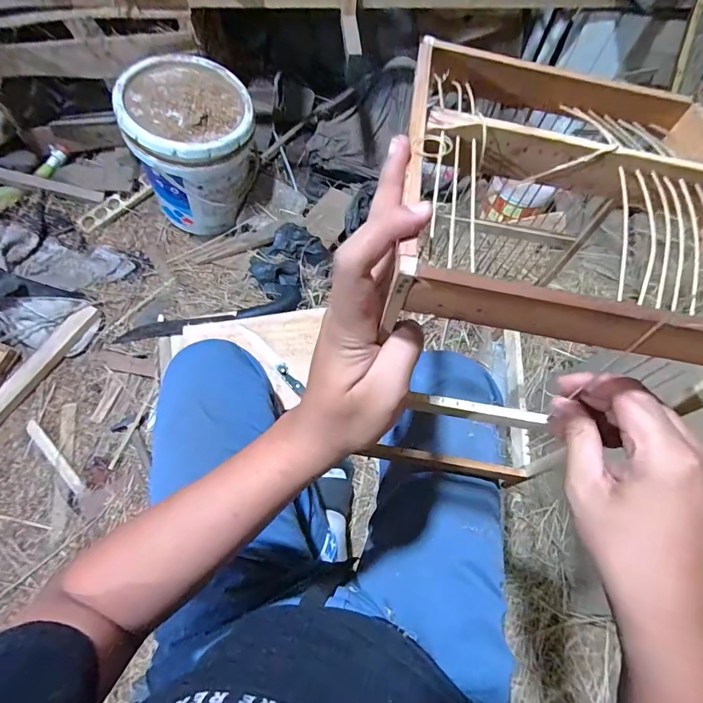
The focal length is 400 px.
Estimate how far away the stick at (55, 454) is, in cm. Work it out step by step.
Endpoints: (27, 423), (82, 494)
Real size ≈ 20.2 cm
Apparent size = √((82 - 27)² + (494 - 423)²) = 90 px
Depth = focal length × real size / apparent size = 400 × 20.2 / 90 = 89.8 cm
